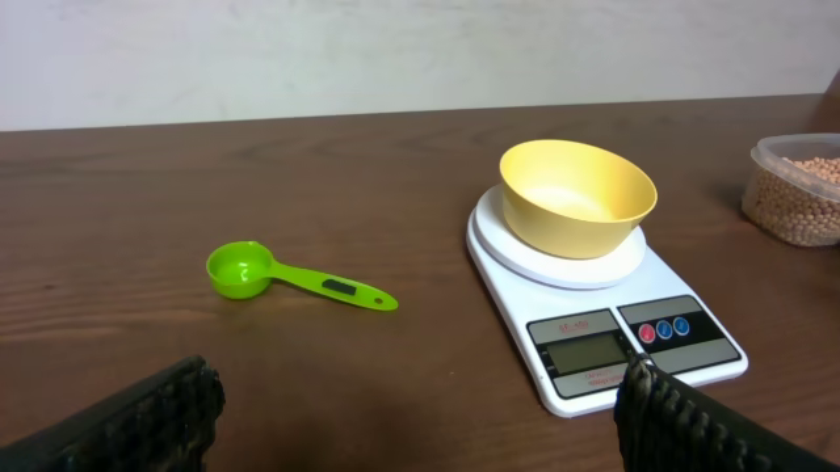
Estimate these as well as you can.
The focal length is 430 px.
Check whether the width of the yellow bowl is under 20 cm. Format: JSON
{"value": true}
closer one? the yellow bowl / the white scale
Format: JSON
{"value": "white scale"}
How far back from the lens is the green spoon (centimetres)? Format: JSON
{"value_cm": 32.7}
